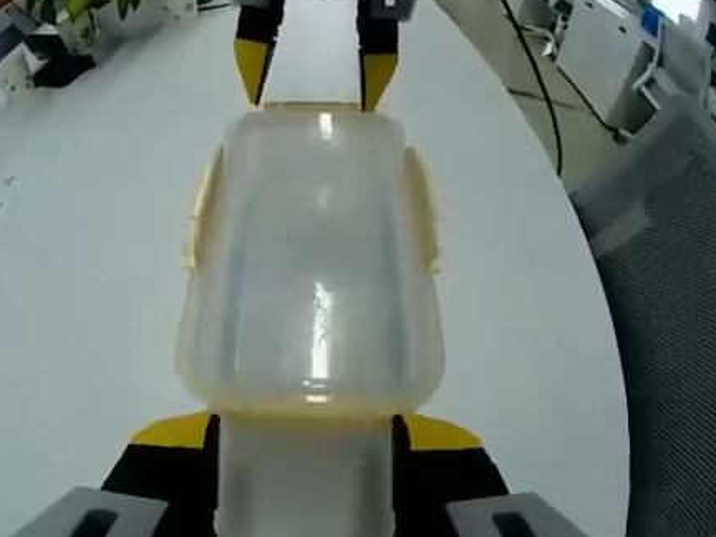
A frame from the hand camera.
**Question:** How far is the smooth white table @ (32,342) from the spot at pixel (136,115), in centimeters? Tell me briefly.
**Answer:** Just about 26.2 cm.

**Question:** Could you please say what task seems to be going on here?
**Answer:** Yellow-tipped grippers seem to be handling a clear plastic container.

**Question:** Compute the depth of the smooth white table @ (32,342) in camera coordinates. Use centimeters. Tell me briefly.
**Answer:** Depth: 17.1 cm.

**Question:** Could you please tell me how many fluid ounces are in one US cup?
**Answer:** 8 fluid ounces

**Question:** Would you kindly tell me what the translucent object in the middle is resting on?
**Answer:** A white table

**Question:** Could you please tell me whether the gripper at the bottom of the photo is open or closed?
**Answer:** Open, with its fingers apart

